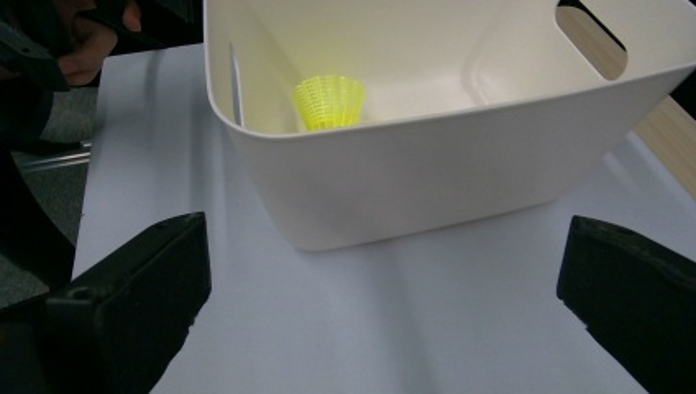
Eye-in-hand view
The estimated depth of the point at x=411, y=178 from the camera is 7.8 in.
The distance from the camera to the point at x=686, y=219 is 11.5 in.
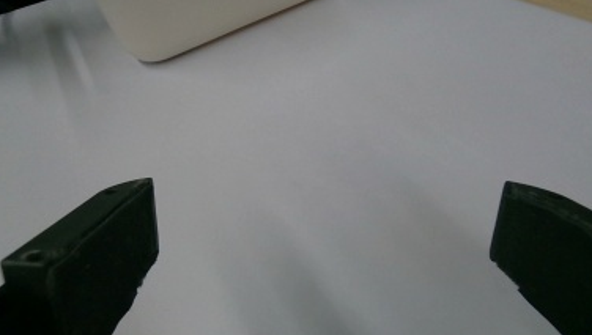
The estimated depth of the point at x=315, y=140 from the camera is 9.5 in.
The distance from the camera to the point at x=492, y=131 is 9.0 in.
